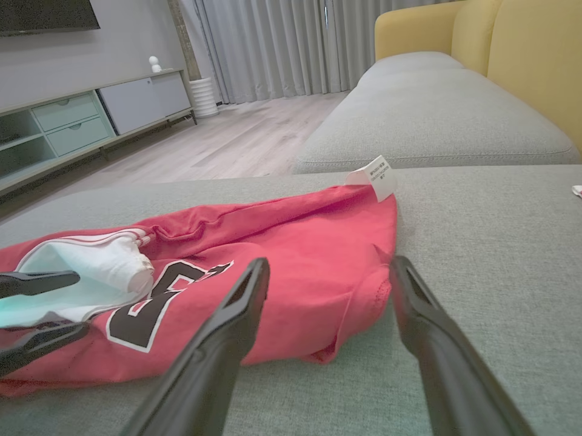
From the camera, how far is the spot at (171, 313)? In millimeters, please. 174 mm.
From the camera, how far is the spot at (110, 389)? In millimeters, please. 183 mm.
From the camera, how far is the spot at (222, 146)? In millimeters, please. 2186 mm.
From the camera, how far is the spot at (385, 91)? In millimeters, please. 937 mm.
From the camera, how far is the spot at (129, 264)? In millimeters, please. 215 mm.
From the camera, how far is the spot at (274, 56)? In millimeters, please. 3569 mm.
